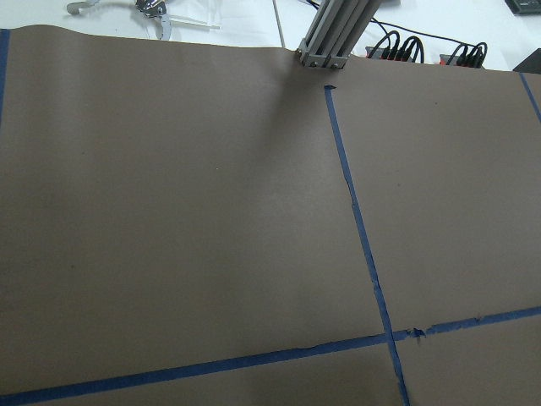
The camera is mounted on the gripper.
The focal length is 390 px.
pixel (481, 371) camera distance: 45.4 centimeters
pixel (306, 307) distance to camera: 42.6 centimeters
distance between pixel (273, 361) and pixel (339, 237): 16.1 centimeters
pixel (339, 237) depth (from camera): 47.0 centimeters
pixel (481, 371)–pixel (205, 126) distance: 43.4 centimeters
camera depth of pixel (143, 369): 36.0 centimeters
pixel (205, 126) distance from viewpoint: 47.8 centimeters
